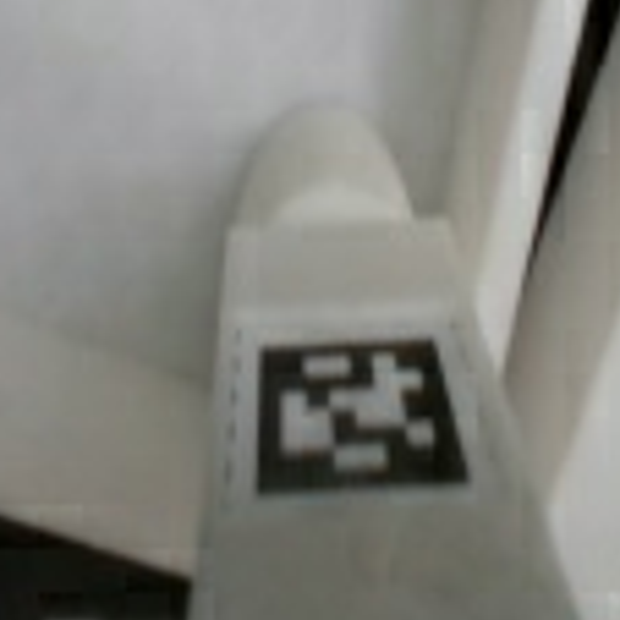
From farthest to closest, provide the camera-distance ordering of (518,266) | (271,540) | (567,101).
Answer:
(567,101)
(518,266)
(271,540)

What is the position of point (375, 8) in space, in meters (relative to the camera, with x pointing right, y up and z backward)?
(0.011, 0.029, -0.145)

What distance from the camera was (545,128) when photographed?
0.123 m

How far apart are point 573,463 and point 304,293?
58mm

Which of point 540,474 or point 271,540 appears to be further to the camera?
point 540,474

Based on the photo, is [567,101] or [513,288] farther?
[567,101]

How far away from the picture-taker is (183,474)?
14.9cm

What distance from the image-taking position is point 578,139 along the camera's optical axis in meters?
0.151

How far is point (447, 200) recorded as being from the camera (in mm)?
152

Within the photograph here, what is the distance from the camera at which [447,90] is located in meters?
0.148

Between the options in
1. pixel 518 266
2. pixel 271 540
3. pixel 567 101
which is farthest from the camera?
pixel 567 101

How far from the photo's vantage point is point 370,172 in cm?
13.6

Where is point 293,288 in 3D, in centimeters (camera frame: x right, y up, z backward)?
(-0.2, 0.1, -9.8)

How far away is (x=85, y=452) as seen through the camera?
0.476 feet

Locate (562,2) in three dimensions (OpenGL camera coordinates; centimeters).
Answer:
(3.5, 2.4, -11.9)

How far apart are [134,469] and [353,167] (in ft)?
0.154

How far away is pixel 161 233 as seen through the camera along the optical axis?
15.2 centimetres

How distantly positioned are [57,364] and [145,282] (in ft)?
0.057

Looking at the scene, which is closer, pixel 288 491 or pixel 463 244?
pixel 288 491

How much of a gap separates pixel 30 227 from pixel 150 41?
0.093ft

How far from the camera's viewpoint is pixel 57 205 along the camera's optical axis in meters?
0.149

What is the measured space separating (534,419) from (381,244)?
5.4 cm

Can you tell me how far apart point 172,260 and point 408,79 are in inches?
1.77
